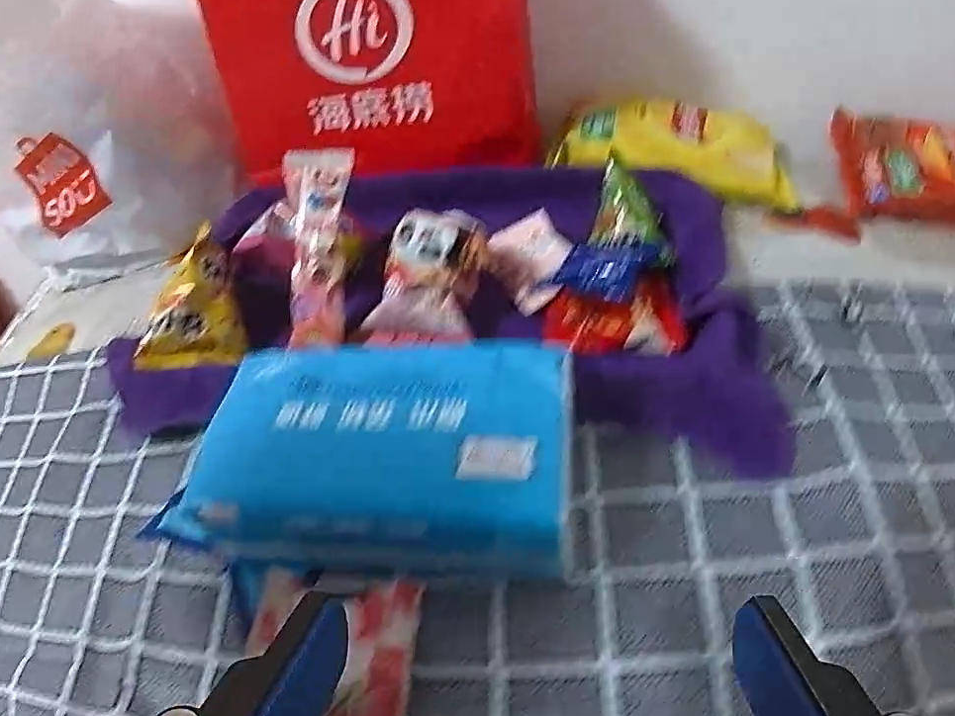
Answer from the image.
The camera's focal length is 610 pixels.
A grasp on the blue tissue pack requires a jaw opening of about 3.7 in.
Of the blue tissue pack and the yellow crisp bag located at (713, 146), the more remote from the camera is the yellow crisp bag.
